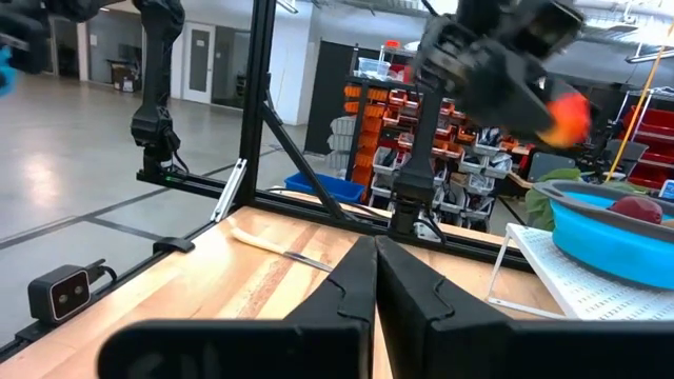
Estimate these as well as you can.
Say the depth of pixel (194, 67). about 4962 millimetres
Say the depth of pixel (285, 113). about 5038 millimetres
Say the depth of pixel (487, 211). about 2254 millimetres
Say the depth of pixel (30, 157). about 3128 millimetres
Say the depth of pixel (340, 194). about 2514 millimetres
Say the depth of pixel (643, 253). about 343 millimetres
